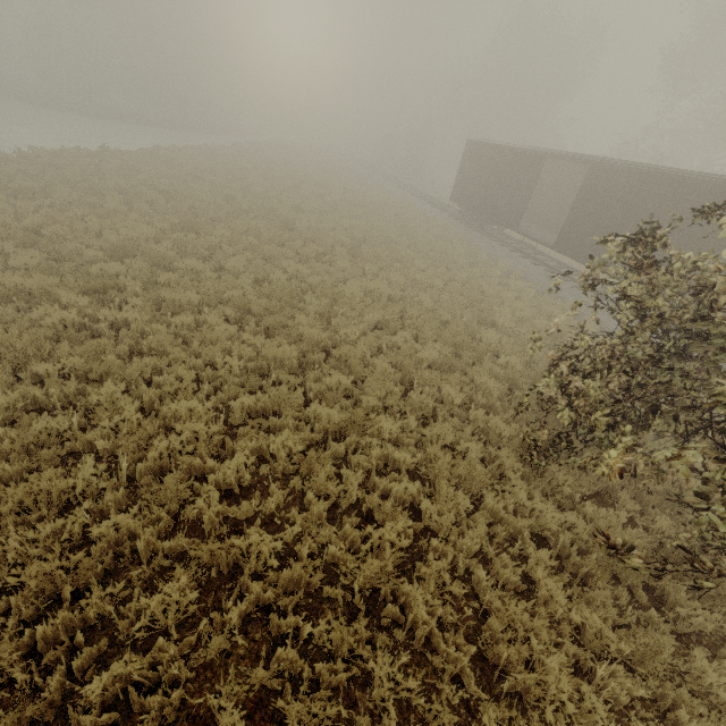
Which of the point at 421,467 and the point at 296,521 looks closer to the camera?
the point at 296,521

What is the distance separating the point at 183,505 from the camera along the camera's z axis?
5.07m

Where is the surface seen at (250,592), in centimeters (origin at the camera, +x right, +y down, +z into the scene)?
(-130, 265, 419)

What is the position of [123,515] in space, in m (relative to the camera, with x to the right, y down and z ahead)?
(-2.84, 1.81, 4.30)

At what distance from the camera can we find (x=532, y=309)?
1376 centimetres

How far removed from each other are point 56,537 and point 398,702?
13.8 ft

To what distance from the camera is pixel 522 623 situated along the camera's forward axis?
434cm

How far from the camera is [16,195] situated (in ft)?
46.0

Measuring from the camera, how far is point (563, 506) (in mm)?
6270

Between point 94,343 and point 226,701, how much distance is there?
6.39 metres

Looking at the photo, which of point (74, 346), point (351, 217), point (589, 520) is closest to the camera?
point (589, 520)

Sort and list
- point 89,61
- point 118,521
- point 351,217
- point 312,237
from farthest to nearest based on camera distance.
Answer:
point 89,61 > point 351,217 > point 312,237 > point 118,521

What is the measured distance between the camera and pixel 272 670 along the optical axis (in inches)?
141

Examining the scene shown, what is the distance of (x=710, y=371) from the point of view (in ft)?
15.8

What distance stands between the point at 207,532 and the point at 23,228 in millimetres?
12429

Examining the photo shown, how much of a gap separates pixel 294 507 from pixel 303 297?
7.04m

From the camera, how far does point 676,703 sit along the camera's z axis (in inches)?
160

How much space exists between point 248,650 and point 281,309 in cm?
736

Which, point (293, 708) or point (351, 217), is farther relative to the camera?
point (351, 217)

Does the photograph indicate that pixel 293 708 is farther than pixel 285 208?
No
